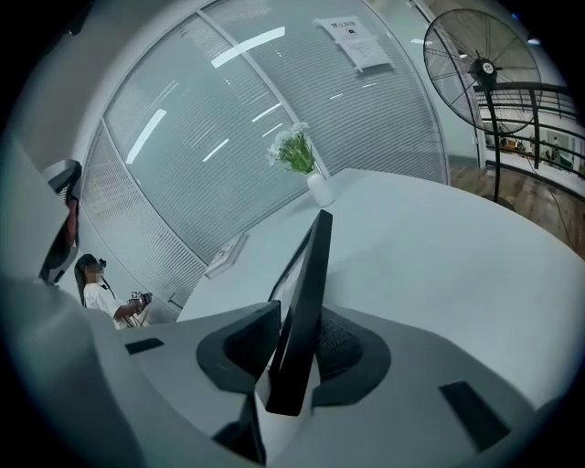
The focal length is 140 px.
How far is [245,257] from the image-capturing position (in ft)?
1.740

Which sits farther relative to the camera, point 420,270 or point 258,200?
point 258,200

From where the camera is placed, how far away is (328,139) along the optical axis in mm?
685

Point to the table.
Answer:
(438, 247)

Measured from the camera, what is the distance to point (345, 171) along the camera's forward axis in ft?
2.249

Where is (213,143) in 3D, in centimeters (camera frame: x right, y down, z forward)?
(-45.8, -51.2, 63.6)

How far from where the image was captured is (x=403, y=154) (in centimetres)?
73.1

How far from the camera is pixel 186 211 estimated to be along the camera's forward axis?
0.786 m

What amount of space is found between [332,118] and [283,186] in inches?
19.23

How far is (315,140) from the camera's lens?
682 mm

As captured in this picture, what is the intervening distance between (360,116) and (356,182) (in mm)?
542

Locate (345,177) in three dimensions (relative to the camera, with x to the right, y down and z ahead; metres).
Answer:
(0.239, -0.265, 0.600)

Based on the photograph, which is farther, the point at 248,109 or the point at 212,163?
the point at 212,163

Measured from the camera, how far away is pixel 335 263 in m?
0.247

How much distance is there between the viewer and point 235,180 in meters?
0.746

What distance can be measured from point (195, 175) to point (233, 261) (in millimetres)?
600

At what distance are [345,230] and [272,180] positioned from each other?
606 millimetres

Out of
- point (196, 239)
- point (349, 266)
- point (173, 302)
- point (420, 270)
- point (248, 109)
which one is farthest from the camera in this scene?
point (173, 302)
